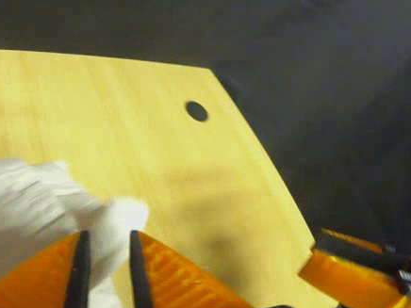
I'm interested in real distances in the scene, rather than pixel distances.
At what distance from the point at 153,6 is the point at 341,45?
0.481 metres

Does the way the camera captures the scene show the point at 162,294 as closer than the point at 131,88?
Yes

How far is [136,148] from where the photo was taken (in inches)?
18.68

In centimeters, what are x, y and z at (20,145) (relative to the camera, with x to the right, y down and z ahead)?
(-24.3, -0.8, 34.6)

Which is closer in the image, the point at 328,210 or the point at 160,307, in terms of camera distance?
the point at 160,307

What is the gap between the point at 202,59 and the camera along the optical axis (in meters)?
0.662

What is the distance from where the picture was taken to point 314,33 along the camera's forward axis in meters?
0.675

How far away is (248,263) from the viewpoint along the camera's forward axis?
46.7cm

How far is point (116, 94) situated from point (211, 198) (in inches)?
10.70

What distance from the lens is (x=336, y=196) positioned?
0.829m

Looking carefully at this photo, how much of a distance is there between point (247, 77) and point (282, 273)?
0.568 m

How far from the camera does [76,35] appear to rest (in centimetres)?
44.0

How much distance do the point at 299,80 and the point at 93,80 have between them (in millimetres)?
516

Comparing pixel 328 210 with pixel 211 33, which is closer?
pixel 211 33

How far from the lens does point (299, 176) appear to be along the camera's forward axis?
867mm

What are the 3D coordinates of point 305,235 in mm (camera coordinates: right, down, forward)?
(222, 197, 603)

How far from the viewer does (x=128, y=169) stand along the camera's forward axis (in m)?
0.439

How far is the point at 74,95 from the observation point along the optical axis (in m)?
0.464

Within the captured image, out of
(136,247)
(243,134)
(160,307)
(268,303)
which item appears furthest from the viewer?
(243,134)

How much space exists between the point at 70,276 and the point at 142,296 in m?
0.030

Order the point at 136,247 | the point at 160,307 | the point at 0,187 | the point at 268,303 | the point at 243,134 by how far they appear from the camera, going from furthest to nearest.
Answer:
1. the point at 243,134
2. the point at 268,303
3. the point at 0,187
4. the point at 136,247
5. the point at 160,307

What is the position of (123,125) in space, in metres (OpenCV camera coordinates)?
(-0.138, -0.053, 0.490)

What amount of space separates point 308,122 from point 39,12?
0.699 metres
